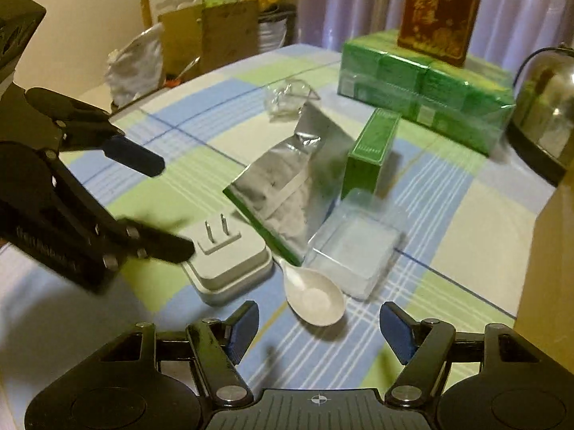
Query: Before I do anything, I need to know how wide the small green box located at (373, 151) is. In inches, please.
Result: 1.2 inches
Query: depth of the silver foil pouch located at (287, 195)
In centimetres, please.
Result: 23.3 centimetres
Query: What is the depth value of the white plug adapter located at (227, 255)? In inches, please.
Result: 8.0 inches
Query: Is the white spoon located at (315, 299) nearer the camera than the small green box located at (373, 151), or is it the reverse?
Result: the white spoon
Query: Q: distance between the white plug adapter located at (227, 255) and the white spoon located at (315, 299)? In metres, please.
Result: 0.069 metres
